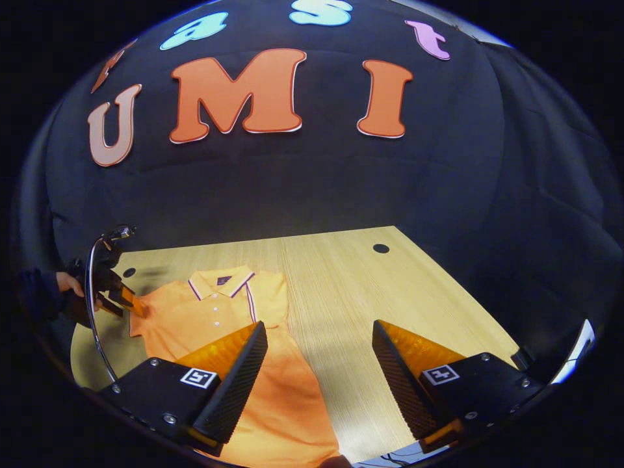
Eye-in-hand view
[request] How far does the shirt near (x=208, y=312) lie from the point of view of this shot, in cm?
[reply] About 37.2 centimetres.
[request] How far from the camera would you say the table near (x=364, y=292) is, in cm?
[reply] About 44.6 centimetres.
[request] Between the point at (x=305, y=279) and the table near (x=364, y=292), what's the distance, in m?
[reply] About 0.147 metres.
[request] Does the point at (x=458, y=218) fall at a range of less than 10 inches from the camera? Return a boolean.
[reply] False
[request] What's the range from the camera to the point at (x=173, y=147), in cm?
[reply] About 41.3 centimetres.
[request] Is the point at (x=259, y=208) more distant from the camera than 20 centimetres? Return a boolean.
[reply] True
